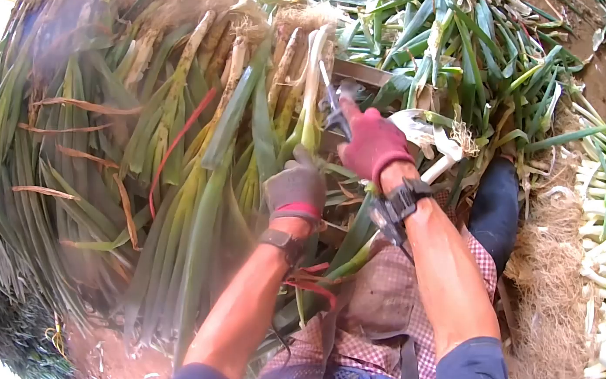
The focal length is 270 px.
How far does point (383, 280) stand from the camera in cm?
40.3

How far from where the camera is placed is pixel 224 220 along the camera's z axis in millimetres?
444

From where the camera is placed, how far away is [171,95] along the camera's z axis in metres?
0.41

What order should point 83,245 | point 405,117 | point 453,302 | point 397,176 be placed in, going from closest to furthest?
1. point 453,302
2. point 397,176
3. point 83,245
4. point 405,117

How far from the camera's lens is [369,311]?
386mm

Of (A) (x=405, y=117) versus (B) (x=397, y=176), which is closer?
(B) (x=397, y=176)

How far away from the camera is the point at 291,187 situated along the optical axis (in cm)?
39.1

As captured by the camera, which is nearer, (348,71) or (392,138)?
(392,138)

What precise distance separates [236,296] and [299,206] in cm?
15.3

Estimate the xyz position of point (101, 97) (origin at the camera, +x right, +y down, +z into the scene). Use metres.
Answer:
(-0.344, -0.170, 0.349)

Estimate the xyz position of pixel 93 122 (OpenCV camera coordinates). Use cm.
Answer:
(-35.4, -12.4, 34.6)

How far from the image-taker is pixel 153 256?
0.43m

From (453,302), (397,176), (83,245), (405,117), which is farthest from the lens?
(405,117)

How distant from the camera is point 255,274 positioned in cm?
31.8

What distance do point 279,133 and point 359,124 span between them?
0.553ft

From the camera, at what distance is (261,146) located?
1.442 feet

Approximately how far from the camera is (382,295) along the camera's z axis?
392mm

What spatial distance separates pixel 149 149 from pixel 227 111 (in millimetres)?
151

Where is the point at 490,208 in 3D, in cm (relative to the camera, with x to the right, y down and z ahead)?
(40.3, 3.1, 46.9)

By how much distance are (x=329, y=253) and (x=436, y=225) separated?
1.005 feet

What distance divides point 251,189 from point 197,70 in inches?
10.17

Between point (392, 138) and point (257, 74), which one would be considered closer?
point (392, 138)

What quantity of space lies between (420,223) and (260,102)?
0.33 meters
